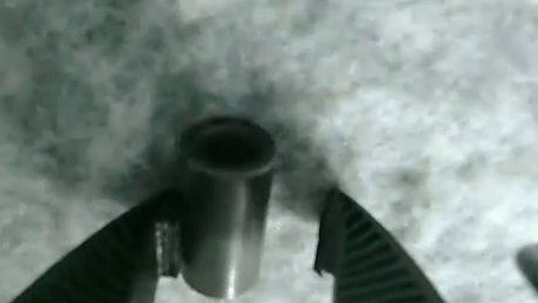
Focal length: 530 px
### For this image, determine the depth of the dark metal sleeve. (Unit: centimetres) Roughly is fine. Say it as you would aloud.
ten centimetres

